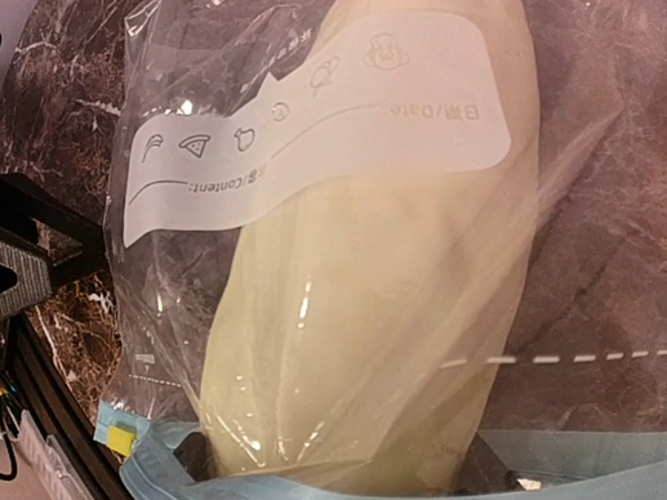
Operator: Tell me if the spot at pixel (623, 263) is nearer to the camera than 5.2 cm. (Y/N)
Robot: N
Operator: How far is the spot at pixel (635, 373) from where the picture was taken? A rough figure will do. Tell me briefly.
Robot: The spot at pixel (635, 373) sits about 11 cm away.
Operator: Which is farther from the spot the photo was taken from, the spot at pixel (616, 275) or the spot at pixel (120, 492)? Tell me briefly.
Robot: The spot at pixel (120, 492) is more distant.
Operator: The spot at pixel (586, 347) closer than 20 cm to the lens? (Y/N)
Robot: Y
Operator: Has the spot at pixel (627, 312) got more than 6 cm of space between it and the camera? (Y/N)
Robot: Y
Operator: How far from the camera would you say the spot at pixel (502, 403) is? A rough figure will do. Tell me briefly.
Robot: Around 13 cm.
